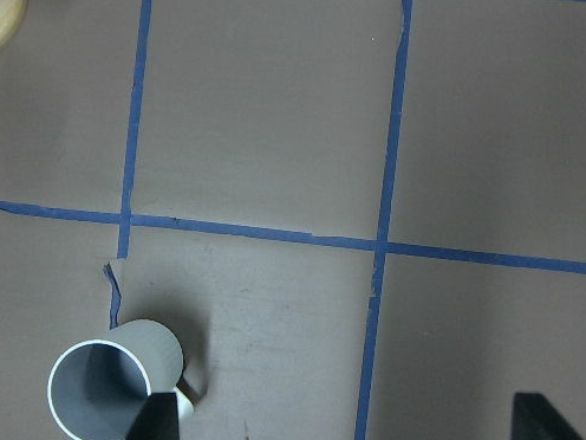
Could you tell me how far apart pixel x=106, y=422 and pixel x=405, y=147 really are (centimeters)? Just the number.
35.4

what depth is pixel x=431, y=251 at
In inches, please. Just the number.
19.5

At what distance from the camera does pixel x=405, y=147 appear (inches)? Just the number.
19.4

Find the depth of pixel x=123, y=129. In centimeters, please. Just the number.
51.8

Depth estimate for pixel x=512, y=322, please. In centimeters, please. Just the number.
49.1

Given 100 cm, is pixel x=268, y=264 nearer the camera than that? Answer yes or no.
yes

